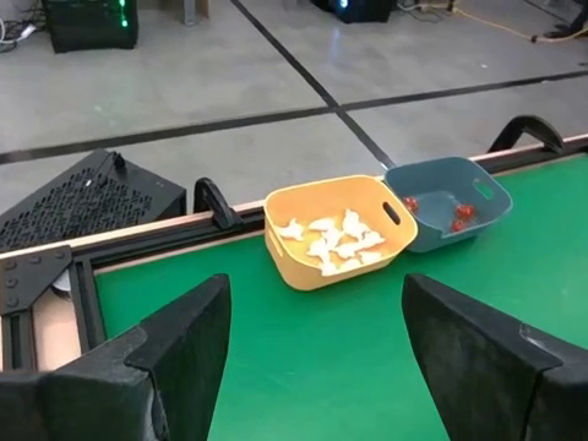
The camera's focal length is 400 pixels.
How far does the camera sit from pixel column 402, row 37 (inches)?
117.1 in
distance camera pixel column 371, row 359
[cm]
38.2 cm
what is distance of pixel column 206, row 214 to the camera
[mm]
441 mm
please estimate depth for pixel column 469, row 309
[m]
0.082 m
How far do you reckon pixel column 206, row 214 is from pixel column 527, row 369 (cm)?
40.4 cm
